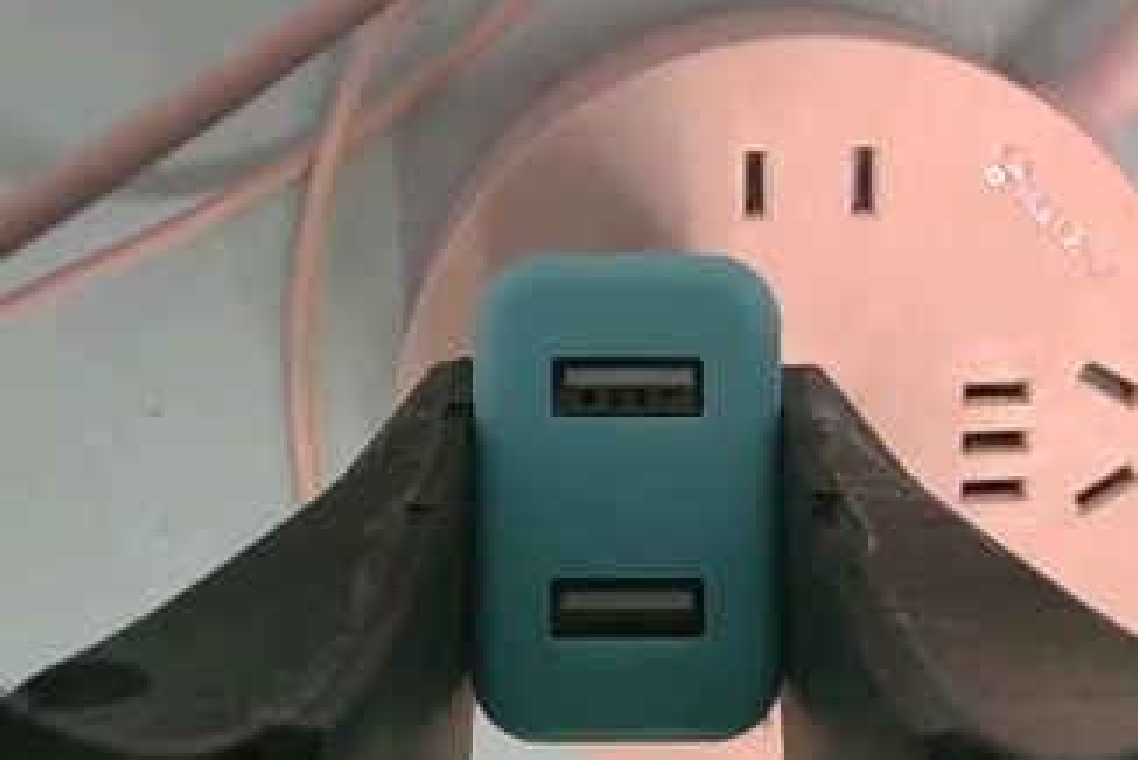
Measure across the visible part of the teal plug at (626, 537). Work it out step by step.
True size: about 3.9 cm
Endpoints: (626, 257), (626, 740)
Size in the image = 740 - 257 = 483 px
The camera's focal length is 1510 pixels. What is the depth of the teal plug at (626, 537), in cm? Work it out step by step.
Distance from the camera = focal length * true size / size in the image = 1510 * 3.9 / 483 = 12.2 cm
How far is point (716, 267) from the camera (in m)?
0.125
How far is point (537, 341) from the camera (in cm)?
12.2
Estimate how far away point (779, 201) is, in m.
0.174
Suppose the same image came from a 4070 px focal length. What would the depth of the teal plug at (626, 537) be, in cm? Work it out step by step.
Distance from the camera = focal length * true size / size in the image = 4070 * 3.9 / 483 = 32.9 cm
